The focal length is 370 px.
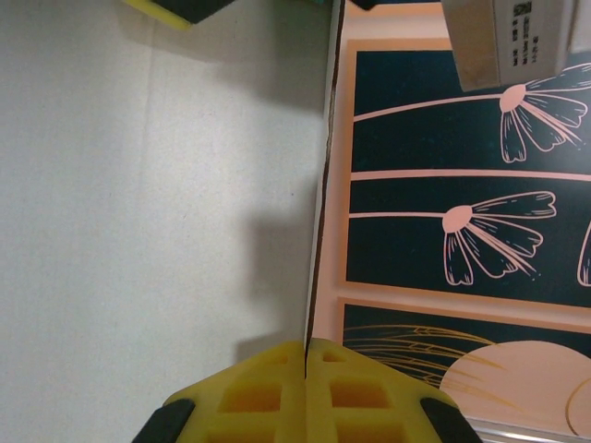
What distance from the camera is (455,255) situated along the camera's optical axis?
0.480 m

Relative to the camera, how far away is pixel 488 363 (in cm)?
55.3

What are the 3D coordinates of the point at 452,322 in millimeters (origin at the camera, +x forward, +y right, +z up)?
(533, 230, -143)

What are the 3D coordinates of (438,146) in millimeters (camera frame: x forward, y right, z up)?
(420, 165, 91)

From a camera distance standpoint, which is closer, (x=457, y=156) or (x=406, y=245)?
(x=457, y=156)

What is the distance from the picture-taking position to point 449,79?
38.5cm

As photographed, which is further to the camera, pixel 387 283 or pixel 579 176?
pixel 387 283

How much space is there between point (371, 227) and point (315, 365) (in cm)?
42.5

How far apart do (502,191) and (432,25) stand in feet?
0.668

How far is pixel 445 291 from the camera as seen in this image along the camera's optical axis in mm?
509

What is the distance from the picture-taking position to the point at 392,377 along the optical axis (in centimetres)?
7.1

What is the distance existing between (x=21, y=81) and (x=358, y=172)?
363 mm

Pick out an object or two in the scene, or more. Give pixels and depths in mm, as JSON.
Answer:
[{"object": "dark wall", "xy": [443, 176], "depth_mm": 435}, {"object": "paper box", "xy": [519, 44], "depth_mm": 96}]

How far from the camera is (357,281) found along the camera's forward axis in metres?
0.534

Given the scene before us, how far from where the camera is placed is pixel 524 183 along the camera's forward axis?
41.8cm

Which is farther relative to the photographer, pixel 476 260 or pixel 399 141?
pixel 476 260

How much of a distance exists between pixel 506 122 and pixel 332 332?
15.26 inches

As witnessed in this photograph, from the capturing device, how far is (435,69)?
38.3cm
